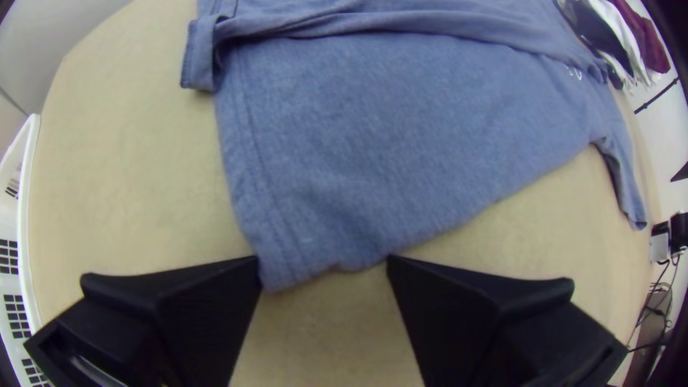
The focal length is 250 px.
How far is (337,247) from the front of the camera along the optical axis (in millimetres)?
118

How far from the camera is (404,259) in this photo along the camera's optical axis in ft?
0.33

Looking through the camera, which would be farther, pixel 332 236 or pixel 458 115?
pixel 458 115

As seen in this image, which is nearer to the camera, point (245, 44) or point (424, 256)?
point (424, 256)

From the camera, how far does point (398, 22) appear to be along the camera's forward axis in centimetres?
14.1

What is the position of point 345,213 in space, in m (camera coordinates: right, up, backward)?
(0.009, -0.008, -0.121)

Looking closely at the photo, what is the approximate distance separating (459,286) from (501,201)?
0.339 feet

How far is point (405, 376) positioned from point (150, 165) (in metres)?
0.20

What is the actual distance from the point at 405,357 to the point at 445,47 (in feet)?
0.72

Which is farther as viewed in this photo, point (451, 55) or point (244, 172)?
point (451, 55)

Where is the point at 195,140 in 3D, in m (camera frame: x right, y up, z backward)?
(-0.079, 0.035, -0.131)

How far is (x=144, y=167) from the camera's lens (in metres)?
0.13

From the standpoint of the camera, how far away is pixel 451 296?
0.204 ft

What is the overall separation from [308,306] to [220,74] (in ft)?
0.49

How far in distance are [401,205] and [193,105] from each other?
14.2 cm

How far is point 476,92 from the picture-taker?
14.6cm

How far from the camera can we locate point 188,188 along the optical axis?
12.5cm

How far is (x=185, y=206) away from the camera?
122 mm

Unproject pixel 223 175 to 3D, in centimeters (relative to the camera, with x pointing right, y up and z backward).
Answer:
(-5.6, 1.3, -12.7)

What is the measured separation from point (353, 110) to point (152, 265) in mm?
150

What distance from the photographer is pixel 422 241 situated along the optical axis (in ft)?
0.40
